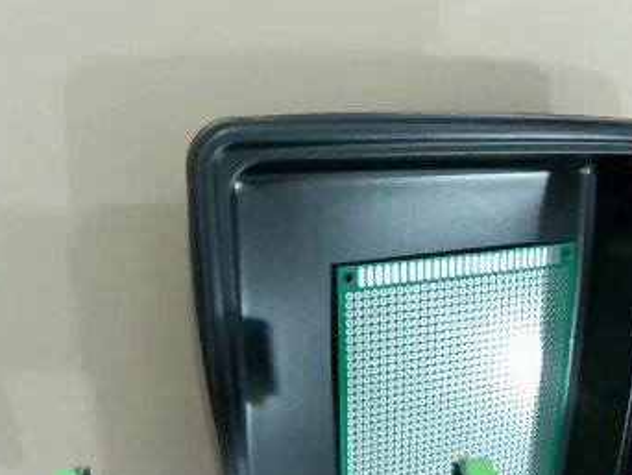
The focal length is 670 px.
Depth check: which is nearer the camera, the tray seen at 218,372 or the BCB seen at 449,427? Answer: tray
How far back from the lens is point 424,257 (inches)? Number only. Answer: 7.3
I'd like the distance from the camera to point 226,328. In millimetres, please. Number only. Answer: 141
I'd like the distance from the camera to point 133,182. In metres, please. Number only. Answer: 0.158
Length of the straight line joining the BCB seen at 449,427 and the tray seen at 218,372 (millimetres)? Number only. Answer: 91
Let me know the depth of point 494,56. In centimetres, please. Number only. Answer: 18.5
